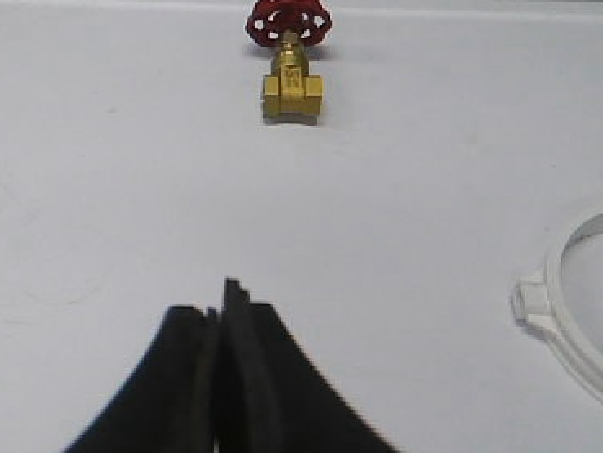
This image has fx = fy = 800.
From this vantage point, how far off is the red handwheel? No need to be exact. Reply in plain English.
The depth is 48 cm.
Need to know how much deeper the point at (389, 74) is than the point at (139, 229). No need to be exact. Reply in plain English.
The gap is 9 cm.
